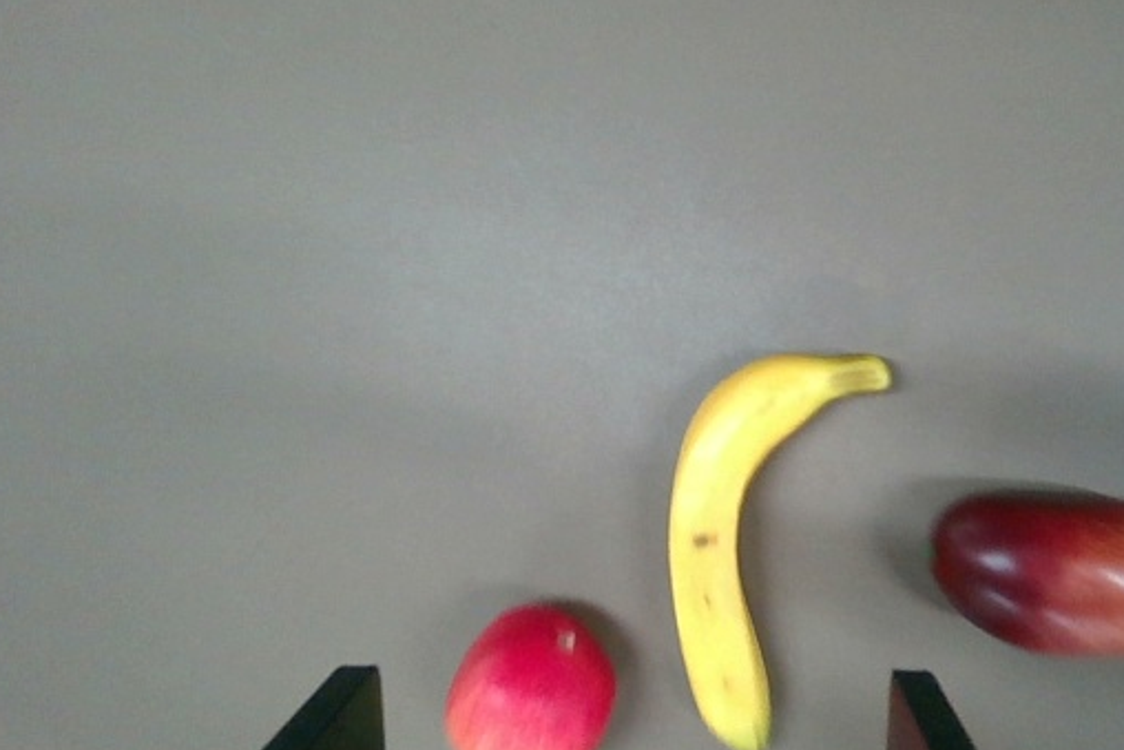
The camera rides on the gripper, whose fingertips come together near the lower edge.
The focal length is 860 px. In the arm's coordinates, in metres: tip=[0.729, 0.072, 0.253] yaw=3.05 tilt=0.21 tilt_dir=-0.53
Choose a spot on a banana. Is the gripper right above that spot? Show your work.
Banana: pixel (757, 408)
Spot straight below the gripper: (769, 521)
Error right in the picture ≈ 0.000 m
Error up in the picture ≈ 0.054 m
Picture right, in the arm's axes = (cos(yaw), sin(yaw)) = (cos(3.05), sin(3.05)) = (-0.996, 0.091)
Picture up, in the arm's axes = (-sin(yaw), cos(yaw)) = (-0.091, -0.996)
Move = error right * picture right + error up * picture up = 0.000 * (-0.996, 0.091) + 0.054 * (-0.091, -0.996) = (-0.005, -0.054) m
Target = tip + move = (0.729, 0.072) + (-0.005, -0.054) = (0.724, 0.018) m
Length of the move = sqrt((-0.005)^2 + (-0.054)^2) = 0.054 m
Lined up (within 0.02 m)? 0.054 >= 0.02, so no
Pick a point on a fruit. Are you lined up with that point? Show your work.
Fruit: pixel (532, 695)
Spot straight below the gripper: (769, 521)
Error right in the picture ≈ -0.098 m
Error up in the picture ≈ -0.068 m
Picture right, in the arm's axes = (cos(yaw), sin(yaw)) = (cos(3.05), sin(3.05)) = (-0.996, 0.091)
Picture up, in the arm's axes = (-sin(yaw), cos(yaw)) = (-0.091, -0.996)
Move = error right * picture right + error up * picture up = -0.098 * (-0.996, 0.091) + (-0.068) * (-0.091, -0.996) = (0.104, 0.059) m
Target = tip + move = (0.729, 0.072) + (0.104, 0.059) = (0.833, 0.131) m
Length of the move = sqrt(0.104^2 + 0.059^2) = 0.120 m
Lined up (within 0.02 m)? 0.120 >= 0.02, so no
